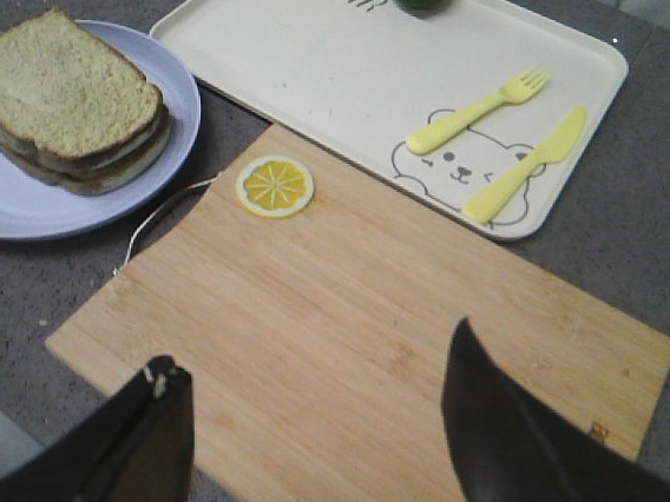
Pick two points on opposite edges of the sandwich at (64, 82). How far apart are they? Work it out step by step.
Physical size ≈ 11.4 cm
Edge pixels: (9, 158), (97, 38)
Size in the image = √((97 - 9)² + (158 - 38)²) = 149 px
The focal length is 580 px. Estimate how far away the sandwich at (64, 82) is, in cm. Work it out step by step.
Distance from the camera = focal length × physical size / size in the image = 580 × 11.4 / 149 = 44.4 cm
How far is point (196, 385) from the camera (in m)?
0.351
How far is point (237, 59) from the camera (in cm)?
52.8
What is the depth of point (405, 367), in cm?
36.3
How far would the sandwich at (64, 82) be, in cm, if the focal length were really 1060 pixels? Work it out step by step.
Distance from the camera = focal length × physical size / size in the image = 1060 × 11.4 / 149 = 81.1 cm
